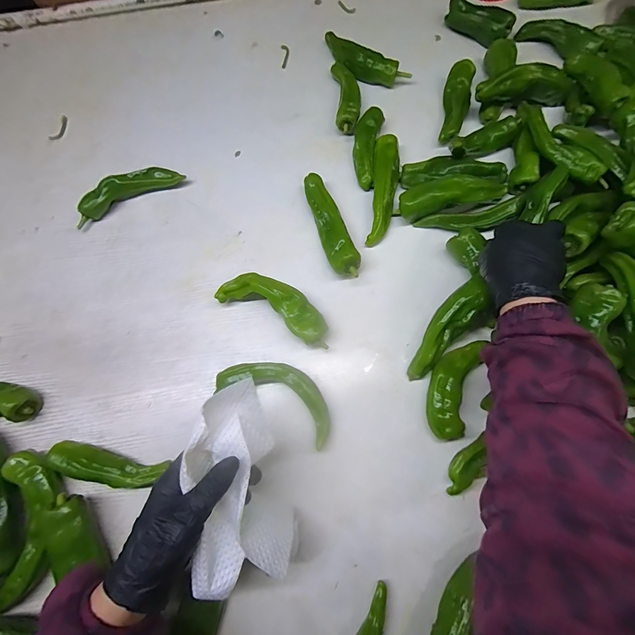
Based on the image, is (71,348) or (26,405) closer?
(26,405)

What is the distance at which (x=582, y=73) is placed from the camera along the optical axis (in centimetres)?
46.7

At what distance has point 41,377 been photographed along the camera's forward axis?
1.470 ft

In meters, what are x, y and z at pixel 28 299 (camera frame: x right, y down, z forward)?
(-0.436, -0.027, 0.491)

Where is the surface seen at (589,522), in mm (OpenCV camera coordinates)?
(152, 114, 181)

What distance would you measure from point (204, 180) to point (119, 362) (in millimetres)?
298

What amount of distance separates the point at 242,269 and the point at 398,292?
0.727ft

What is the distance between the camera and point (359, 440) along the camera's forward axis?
0.390m

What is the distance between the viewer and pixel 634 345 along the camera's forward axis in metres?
0.333

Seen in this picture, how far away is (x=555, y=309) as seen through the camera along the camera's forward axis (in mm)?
258

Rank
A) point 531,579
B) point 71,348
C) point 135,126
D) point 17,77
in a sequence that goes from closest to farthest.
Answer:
1. point 531,579
2. point 71,348
3. point 135,126
4. point 17,77

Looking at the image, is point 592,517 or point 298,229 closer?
point 592,517

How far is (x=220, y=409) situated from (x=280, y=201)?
320 millimetres

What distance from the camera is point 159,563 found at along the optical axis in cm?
24.3

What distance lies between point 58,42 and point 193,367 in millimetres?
687

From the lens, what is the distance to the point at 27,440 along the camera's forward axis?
1.376 ft

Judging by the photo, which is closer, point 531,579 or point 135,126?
point 531,579

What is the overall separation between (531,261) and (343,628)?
1.341ft

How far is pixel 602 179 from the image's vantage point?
0.414m

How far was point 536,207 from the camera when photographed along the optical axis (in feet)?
1.307

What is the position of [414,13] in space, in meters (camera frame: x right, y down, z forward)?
(0.173, -0.540, 0.578)

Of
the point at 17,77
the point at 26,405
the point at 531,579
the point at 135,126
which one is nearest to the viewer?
the point at 531,579

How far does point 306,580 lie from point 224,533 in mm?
122
